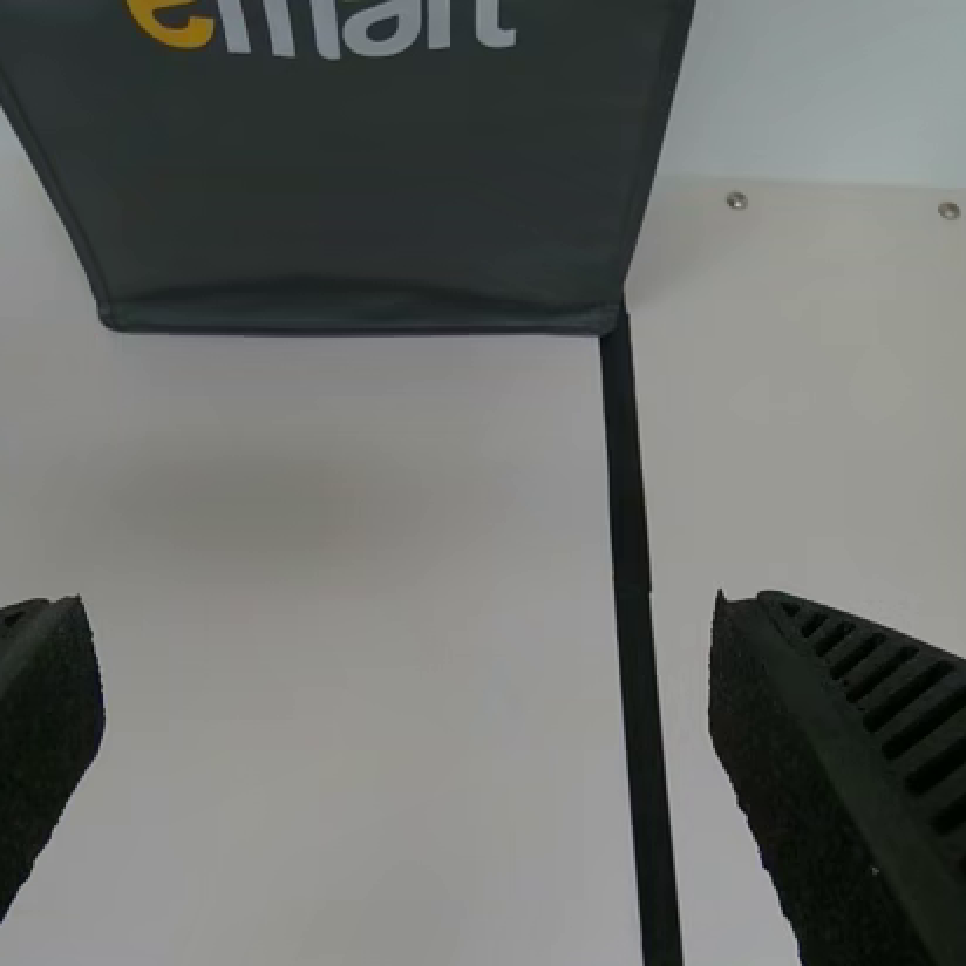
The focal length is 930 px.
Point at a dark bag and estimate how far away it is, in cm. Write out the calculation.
Position in the image: (263, 165)
Edges: (36, 166), (652, 166)
Span in the image = 652 - 36 = 616 px
Physical span: about 28.9 cm
Distance = focal length * physical span / span in the image = 930 * 28.9 / 616 = 43.6 cm
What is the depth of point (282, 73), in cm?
36.9
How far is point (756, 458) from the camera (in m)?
0.508
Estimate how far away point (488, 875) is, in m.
0.409
